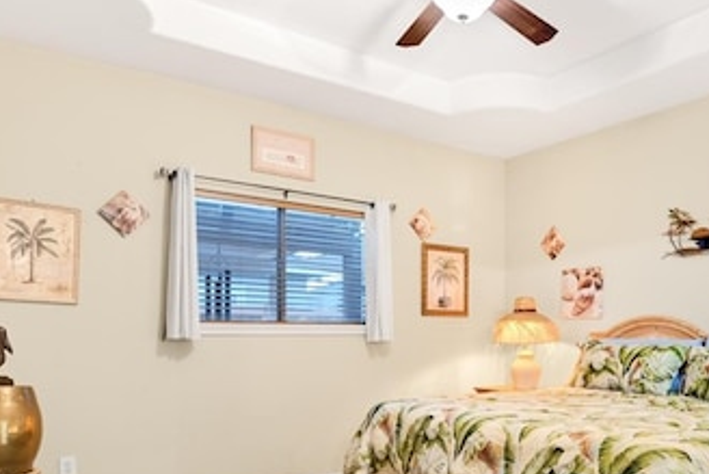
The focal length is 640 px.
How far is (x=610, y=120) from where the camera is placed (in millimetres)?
4552

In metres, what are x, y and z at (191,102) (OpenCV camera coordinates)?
(-0.97, -0.80, 4.24)

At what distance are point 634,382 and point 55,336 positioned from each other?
3267mm

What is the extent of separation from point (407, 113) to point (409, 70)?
30cm

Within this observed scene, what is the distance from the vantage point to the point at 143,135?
409 cm

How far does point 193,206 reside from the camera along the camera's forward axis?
407cm

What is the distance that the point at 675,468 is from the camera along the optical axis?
184cm

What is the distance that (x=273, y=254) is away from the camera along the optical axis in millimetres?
4476

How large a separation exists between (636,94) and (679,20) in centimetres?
56

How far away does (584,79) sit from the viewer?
165 inches

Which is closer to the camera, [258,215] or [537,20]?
[537,20]

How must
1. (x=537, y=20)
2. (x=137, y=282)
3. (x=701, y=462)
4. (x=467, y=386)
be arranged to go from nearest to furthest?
(x=701, y=462)
(x=537, y=20)
(x=137, y=282)
(x=467, y=386)

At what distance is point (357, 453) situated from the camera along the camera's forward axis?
10.8ft

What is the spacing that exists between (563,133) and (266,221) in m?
2.35

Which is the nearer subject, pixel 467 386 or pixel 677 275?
pixel 677 275

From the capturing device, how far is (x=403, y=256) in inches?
193

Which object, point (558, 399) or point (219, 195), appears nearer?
point (558, 399)

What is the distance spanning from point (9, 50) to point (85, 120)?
46cm

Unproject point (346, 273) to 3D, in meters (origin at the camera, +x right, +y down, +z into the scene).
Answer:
(-0.03, 0.28, 4.75)

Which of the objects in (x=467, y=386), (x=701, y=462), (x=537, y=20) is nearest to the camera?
(x=701, y=462)

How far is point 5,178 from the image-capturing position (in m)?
3.69

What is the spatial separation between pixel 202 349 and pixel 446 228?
7.11 ft

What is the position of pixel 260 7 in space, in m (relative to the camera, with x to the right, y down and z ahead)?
(-0.48, -1.23, 3.77)
